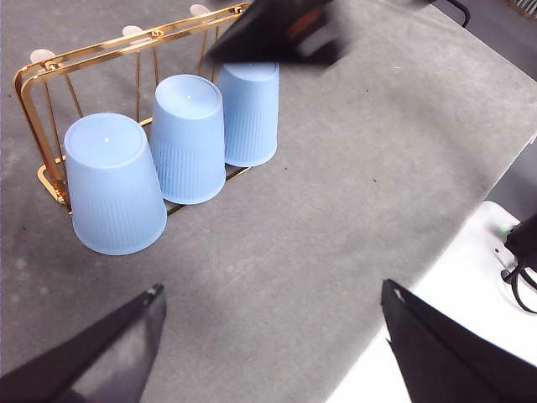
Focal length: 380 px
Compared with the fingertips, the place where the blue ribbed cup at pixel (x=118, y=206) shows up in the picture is higher.
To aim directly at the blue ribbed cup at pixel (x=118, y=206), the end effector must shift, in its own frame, down.
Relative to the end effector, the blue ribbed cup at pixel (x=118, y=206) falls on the left.
